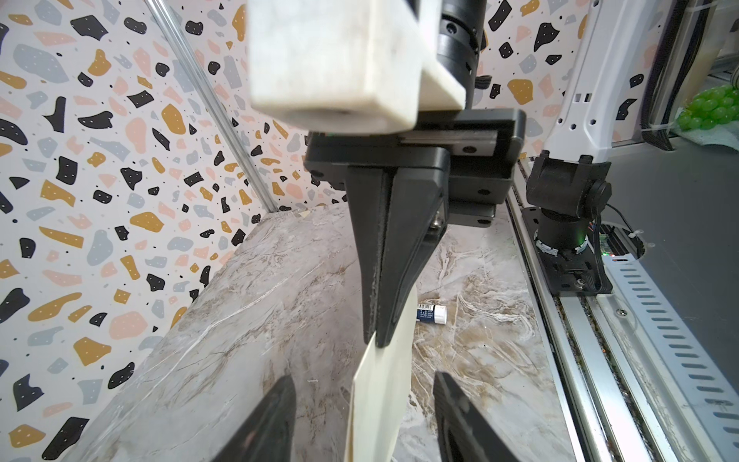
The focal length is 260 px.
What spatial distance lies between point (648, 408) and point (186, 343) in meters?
0.698

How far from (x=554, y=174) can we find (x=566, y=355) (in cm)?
21.7

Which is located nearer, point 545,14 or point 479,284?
point 479,284

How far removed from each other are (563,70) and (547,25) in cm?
9.2

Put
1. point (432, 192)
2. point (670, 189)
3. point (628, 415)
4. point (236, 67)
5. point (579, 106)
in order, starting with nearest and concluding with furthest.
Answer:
point (432, 192) < point (628, 415) < point (579, 106) < point (670, 189) < point (236, 67)

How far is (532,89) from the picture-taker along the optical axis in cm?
58.1

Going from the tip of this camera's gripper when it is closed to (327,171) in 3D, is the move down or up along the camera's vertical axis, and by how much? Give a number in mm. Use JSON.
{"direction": "up", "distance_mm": 86}

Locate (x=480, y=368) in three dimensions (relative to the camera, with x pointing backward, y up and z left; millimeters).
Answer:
(-331, -149, -149)

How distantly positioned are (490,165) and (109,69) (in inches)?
30.45

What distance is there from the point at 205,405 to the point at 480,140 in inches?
19.90

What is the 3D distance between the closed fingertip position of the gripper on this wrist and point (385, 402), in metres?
0.058

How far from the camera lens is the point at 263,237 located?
757 mm

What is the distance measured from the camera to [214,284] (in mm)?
653

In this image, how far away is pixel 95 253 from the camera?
0.490 m

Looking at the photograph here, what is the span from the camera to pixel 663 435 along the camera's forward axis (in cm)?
24.5

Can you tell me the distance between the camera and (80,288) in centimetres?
46.7

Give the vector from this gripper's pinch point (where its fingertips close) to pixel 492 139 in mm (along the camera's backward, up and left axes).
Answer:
(-14, 92, -55)

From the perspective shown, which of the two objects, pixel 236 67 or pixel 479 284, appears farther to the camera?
pixel 236 67

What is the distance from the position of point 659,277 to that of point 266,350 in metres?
0.596

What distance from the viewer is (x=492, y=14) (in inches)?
20.43

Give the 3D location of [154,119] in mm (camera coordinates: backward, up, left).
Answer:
(-603, 270, 489)

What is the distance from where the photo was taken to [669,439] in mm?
241

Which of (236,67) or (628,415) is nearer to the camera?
(628,415)

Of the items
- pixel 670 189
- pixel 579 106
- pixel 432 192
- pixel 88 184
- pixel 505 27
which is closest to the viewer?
pixel 432 192

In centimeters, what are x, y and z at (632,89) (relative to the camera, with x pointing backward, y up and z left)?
(-54.3, 30.3, -56.4)

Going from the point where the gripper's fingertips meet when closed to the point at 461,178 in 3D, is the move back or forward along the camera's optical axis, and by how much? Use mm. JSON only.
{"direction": "forward", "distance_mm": 39}

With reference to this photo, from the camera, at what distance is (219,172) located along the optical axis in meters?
0.753
